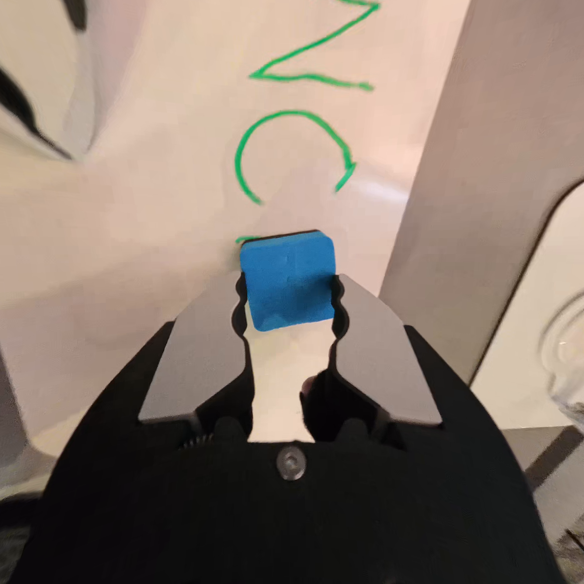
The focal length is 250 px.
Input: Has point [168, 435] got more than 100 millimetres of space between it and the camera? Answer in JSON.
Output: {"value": false}
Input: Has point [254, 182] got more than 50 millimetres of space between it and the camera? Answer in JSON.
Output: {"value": true}
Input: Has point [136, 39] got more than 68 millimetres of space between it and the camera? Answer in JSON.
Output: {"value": true}
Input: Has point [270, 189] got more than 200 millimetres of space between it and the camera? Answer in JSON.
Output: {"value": false}
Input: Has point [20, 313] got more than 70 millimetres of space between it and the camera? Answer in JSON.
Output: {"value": true}
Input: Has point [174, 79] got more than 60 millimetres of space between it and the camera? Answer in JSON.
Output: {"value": true}
